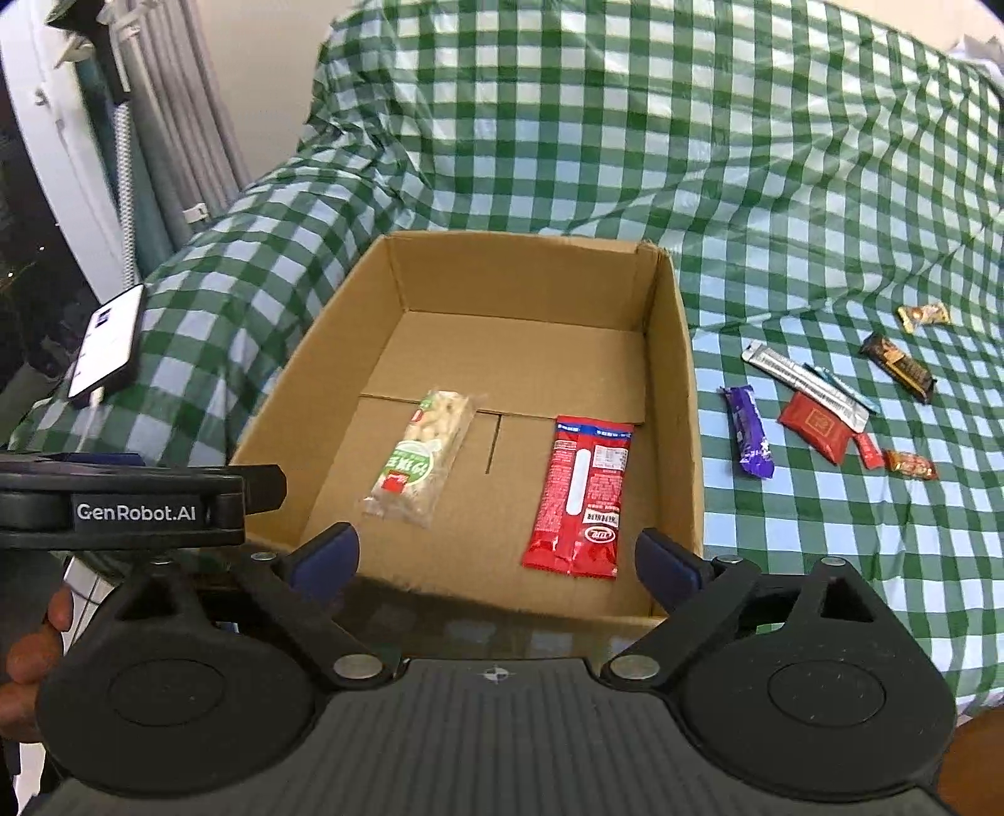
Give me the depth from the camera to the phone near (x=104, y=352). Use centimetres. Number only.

29.7

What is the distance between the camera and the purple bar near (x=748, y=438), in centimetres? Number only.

37.4

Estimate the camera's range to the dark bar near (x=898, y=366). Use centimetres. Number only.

41.4

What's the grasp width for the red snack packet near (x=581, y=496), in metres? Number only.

0.057

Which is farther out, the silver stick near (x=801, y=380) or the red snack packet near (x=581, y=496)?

silver stick

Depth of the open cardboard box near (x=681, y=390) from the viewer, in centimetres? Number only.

29.7

